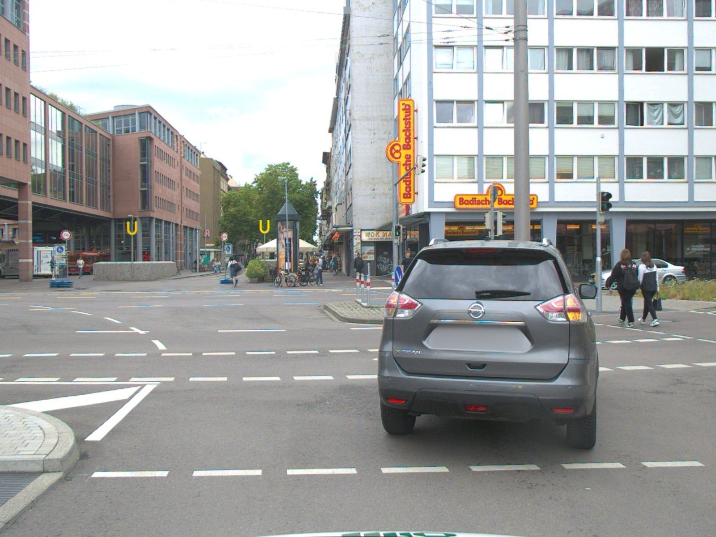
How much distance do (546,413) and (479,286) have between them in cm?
233

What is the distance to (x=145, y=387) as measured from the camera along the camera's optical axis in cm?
868

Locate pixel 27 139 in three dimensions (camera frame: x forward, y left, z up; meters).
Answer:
(52.24, 23.91, 8.87)

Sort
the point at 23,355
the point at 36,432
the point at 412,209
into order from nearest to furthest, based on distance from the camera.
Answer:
the point at 36,432, the point at 23,355, the point at 412,209

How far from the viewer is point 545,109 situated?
128ft

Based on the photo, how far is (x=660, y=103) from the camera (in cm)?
3945

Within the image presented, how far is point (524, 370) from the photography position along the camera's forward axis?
5284mm

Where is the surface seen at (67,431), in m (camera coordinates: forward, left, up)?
(5.99, 2.40, -1.28)

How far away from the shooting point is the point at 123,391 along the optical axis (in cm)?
842

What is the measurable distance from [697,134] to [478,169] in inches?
485

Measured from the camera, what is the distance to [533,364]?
17.4ft

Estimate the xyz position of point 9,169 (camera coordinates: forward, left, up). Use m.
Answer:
(49.16, 23.70, 6.43)

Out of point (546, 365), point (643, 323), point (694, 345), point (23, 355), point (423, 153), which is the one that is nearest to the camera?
point (546, 365)

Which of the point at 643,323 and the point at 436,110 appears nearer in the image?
the point at 643,323

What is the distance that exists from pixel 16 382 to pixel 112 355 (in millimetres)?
2687

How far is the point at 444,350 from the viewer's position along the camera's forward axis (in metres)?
5.47

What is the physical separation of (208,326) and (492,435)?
12.0 metres

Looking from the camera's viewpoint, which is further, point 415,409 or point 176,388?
point 176,388

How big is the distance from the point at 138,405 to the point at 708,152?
129 ft

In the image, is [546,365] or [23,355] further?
[23,355]

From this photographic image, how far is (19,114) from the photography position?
2010 inches

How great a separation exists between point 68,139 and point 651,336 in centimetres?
7439

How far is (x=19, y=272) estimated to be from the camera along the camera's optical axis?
52323mm
